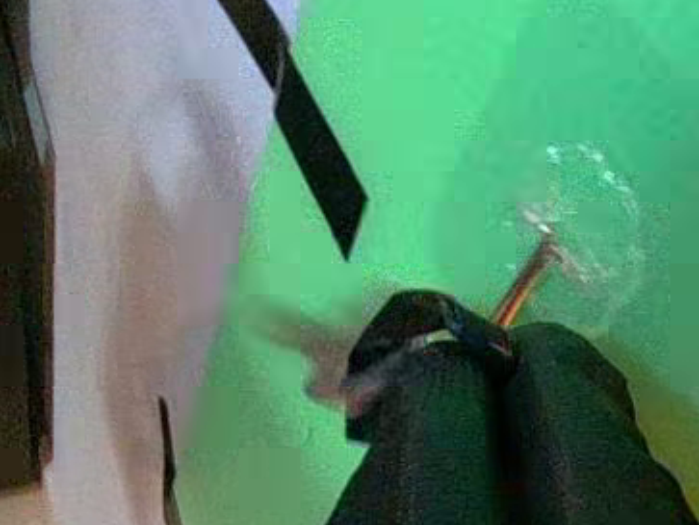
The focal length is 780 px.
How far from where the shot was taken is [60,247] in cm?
56.7

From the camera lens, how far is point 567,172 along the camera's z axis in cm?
10.8

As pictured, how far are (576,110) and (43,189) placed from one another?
513 mm

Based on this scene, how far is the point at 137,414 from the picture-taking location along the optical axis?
0.40 meters

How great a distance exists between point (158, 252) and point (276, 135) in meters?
0.14

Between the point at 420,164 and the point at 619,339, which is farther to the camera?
the point at 420,164

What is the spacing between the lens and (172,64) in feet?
0.94

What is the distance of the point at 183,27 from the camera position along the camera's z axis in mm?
271

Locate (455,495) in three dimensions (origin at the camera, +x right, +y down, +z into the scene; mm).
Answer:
(9, 20, 65)

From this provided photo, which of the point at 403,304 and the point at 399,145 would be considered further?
the point at 399,145

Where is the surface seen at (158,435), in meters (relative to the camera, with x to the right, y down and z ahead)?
(-0.088, 0.081, 0.370)

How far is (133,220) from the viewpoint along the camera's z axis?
0.36 metres

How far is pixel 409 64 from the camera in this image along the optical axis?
0.14 metres

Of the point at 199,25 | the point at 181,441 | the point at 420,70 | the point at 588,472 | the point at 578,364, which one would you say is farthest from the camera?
the point at 181,441

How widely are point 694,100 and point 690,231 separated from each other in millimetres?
16

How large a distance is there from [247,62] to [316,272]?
0.07 m

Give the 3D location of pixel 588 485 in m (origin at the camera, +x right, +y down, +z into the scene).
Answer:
(0.020, 0.019, 0.065)

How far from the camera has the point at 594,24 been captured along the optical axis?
0.330ft

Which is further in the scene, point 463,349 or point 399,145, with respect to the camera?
point 399,145

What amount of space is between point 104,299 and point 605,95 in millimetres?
393

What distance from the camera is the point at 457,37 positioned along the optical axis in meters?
0.13

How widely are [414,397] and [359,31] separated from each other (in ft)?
0.34

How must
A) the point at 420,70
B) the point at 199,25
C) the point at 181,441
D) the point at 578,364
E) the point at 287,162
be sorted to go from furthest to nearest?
the point at 181,441, the point at 199,25, the point at 287,162, the point at 420,70, the point at 578,364
